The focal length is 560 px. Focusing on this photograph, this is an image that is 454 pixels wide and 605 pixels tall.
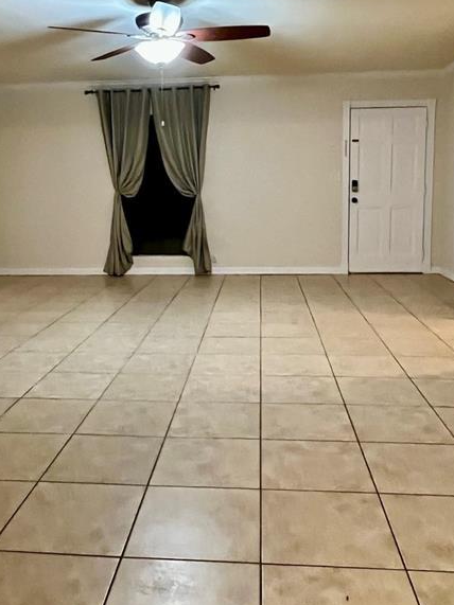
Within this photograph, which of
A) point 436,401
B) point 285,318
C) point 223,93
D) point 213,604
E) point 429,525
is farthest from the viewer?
point 223,93

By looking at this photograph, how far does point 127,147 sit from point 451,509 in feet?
18.1

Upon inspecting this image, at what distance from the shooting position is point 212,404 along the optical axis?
3.01m

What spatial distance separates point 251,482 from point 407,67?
17.7 ft

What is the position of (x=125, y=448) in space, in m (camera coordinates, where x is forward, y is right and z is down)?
(2.55, -0.46, 0.65)

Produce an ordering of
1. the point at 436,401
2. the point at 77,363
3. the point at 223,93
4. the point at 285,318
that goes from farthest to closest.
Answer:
1. the point at 223,93
2. the point at 285,318
3. the point at 77,363
4. the point at 436,401

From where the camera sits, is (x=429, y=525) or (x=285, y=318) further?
(x=285, y=318)

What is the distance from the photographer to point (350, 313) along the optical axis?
16.2 ft

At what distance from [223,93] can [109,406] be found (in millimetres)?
4665

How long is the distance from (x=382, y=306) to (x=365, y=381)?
6.54 feet

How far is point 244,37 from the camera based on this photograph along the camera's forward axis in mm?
3547

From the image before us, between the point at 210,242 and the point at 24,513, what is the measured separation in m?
5.04

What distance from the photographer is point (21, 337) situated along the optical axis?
427cm

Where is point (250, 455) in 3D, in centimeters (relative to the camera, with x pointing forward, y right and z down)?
(248, 10, 65)

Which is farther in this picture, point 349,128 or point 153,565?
point 349,128

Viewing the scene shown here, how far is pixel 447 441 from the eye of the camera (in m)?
2.60

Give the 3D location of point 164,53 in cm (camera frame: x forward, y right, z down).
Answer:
(382, -43, -175)

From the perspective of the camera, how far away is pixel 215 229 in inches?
268

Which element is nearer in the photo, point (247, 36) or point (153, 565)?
point (153, 565)

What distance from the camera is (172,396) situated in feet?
10.2

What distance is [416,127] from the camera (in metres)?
6.54

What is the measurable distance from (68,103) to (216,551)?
238 inches

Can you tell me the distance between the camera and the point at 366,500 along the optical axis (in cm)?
216
